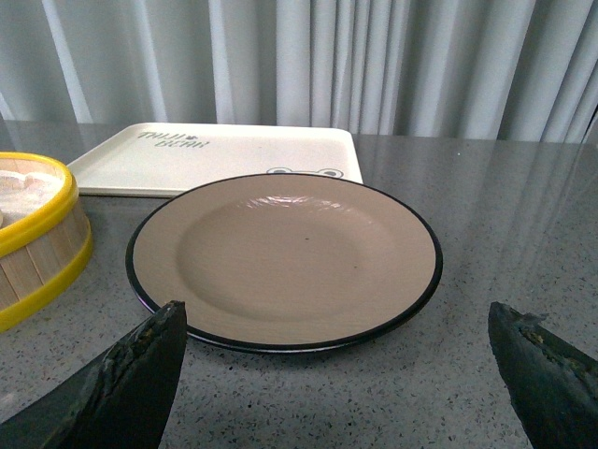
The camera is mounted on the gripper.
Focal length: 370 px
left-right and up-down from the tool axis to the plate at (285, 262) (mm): left by 20, then down by 104
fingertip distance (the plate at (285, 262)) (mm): 202
